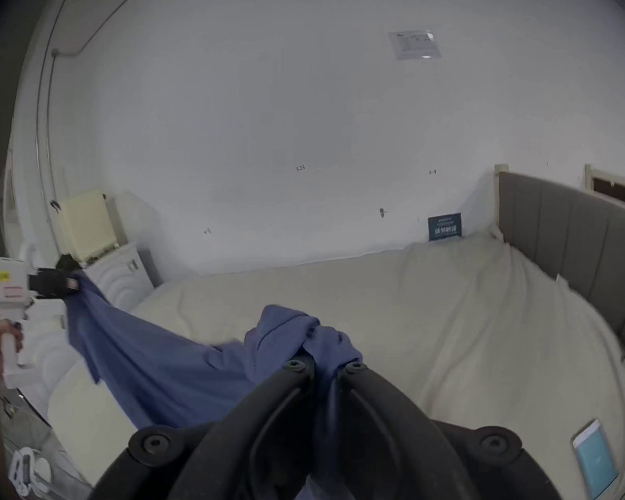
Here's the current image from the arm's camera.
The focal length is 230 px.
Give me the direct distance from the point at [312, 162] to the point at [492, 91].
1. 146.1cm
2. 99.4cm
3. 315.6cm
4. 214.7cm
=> 2.
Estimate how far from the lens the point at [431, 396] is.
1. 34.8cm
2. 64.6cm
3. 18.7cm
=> 1.
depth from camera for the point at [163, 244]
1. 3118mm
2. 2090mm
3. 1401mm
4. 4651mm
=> 3.
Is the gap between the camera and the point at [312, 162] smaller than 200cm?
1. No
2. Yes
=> 2.
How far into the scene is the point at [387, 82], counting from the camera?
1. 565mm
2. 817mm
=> 2.
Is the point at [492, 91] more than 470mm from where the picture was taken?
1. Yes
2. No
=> 1.
